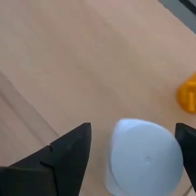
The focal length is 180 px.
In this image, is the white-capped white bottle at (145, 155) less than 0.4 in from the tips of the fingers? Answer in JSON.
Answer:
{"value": false}
